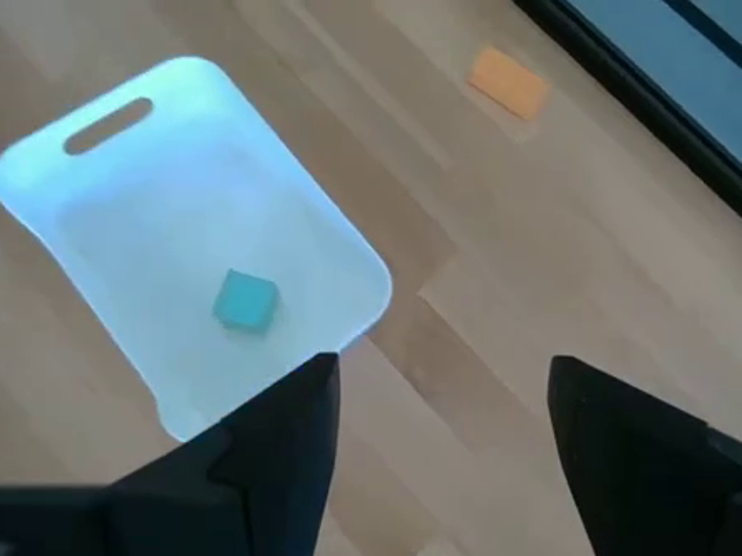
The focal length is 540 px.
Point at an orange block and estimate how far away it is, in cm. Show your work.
Pixel: (499, 77)
Edges: (477, 61), (542, 105)
Span in the image = sqrt((542 - 477)^2 + (105 - 61)^2) = 78 px
Actual span: about 6.4 cm
Distance = focal length * actual span / span in the image = 540 * 6.4 / 78 = 44.3 cm
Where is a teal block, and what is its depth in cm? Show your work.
Pixel: (247, 300)
Edges: (218, 295), (273, 311)
Span in the image = sqrt((273 - 218)^2 + (311 - 295)^2) = 57 px
Actual span: about 3.5 cm
Distance = focal length * actual span / span in the image = 540 * 3.5 / 57 = 33.2 cm
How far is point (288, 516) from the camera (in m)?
0.071
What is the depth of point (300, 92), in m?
0.415
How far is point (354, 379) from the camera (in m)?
0.360
